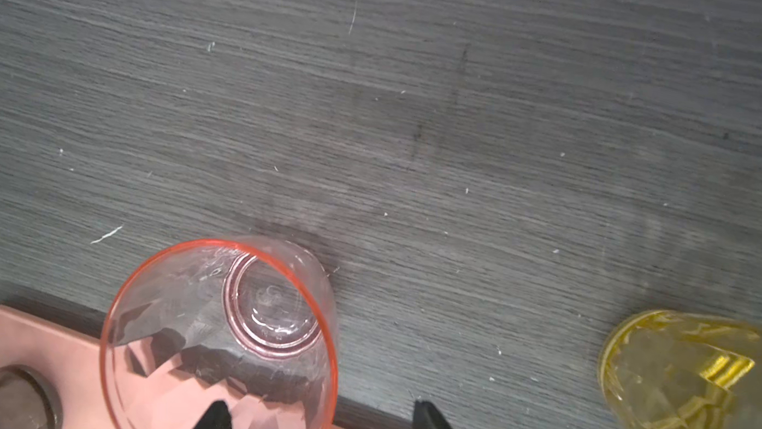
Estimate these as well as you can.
Will moving the gripper forward by 2.4 inches overshoot the short pink faceted tumbler at (x=220, y=323) at the fingertips? Return a boolean. Answer: false
Moving left or right — which one takes the gripper away from the short pink faceted tumbler at (x=220, y=323)? Answer: right
